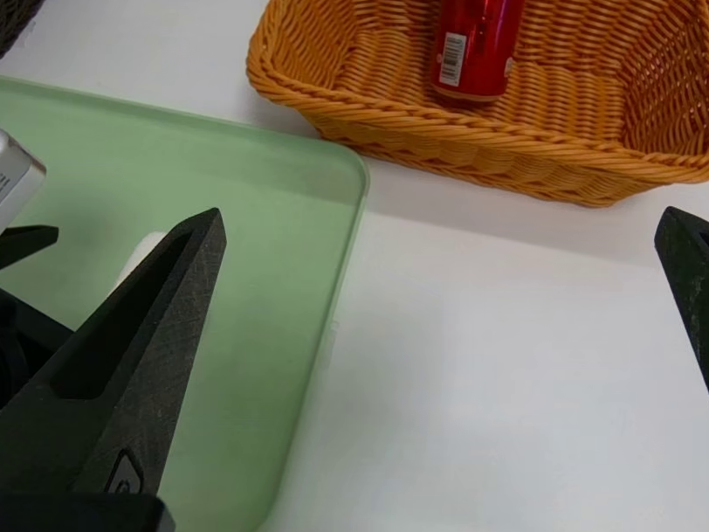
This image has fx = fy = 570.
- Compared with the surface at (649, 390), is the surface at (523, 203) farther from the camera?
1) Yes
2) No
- 1
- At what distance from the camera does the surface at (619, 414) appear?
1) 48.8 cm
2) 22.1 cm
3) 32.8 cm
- 3
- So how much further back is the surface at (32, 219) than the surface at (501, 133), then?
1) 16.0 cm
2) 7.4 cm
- 2
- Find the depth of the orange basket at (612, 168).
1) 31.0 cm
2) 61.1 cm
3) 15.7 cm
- 1
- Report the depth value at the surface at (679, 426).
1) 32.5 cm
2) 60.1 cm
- 1
